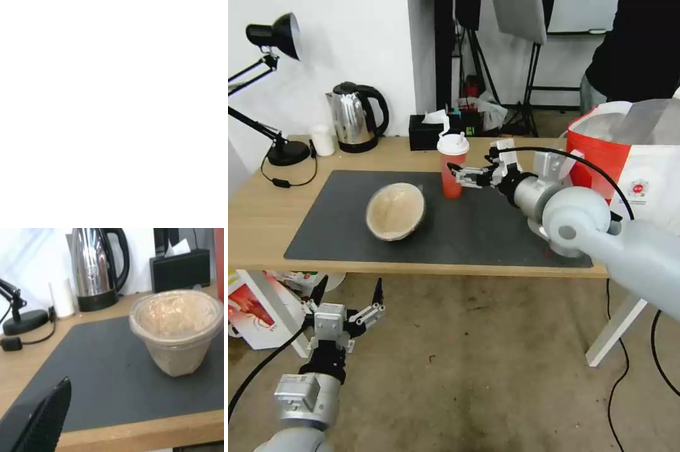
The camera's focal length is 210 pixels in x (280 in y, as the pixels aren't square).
(1) what is distance of the bowl at <177, 328> to the camera
(in m)
Solution: 0.393
(2) Range to the surface at <213, 344>? (in m)
Solution: 0.367
(3) please estimate depth for the surface at <32, 439>
(in m)
Solution: 0.078
(4) dist the surface at <32, 439> to the bowl at <177, 328>? (in m)
Solution: 0.352
(5) Please identify which of the surface at <157, 439> and the surface at <45, 302> is nearest the camera.
Solution: surface at <157, 439>
(6) What is the depth value of the surface at <209, 240>? (in m)
Solution: 2.563
